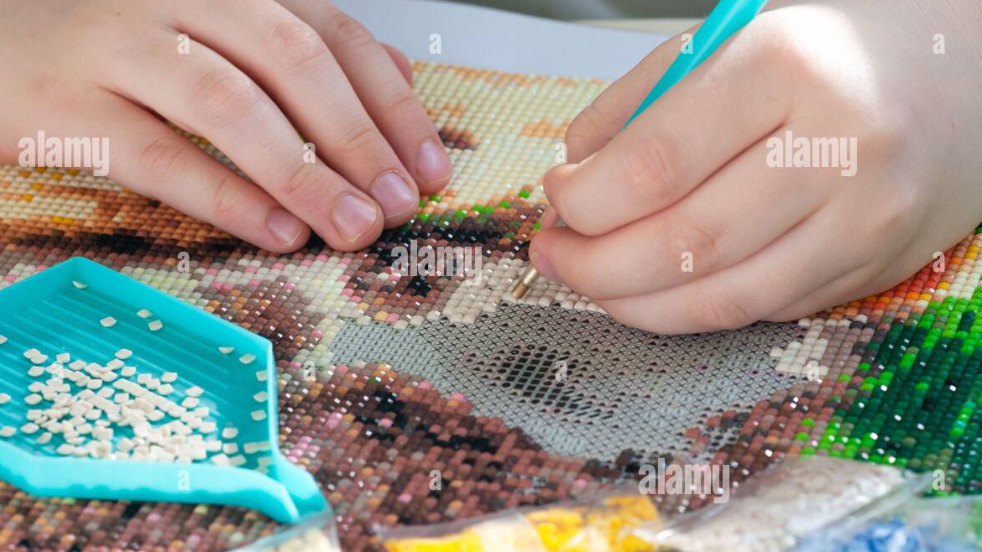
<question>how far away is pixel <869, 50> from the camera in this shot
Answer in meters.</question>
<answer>0.395 m.</answer>
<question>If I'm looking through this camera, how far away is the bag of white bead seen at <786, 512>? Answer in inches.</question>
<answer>13.5 in.</answer>
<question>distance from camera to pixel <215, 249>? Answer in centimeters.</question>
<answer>44.2 cm.</answer>
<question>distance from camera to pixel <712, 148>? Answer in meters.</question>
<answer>0.375 m.</answer>
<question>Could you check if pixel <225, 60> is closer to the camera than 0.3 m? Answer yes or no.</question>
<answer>No.</answer>
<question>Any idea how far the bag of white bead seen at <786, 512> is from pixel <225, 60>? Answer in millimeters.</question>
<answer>195 mm.</answer>
